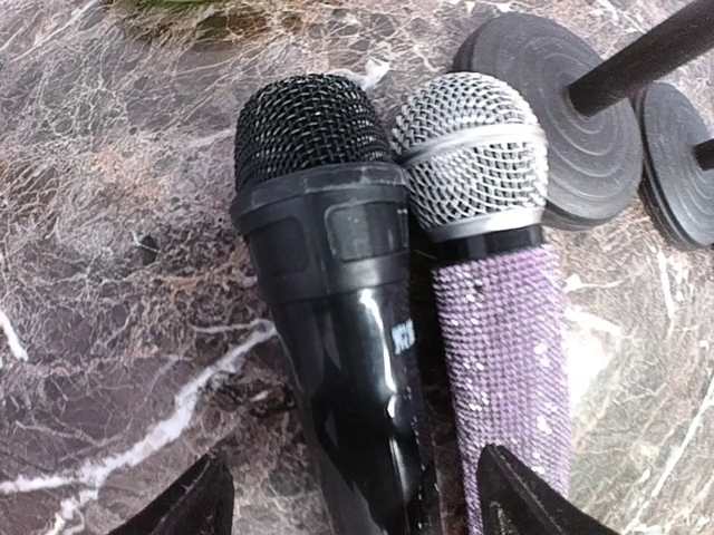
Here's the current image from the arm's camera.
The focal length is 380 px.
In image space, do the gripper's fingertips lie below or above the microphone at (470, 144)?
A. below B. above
A. below
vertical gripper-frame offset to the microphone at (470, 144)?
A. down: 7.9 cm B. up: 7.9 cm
B. up: 7.9 cm
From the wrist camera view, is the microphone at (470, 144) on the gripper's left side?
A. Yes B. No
B. No
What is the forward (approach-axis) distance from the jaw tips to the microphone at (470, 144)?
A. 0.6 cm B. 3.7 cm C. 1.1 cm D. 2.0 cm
B. 3.7 cm
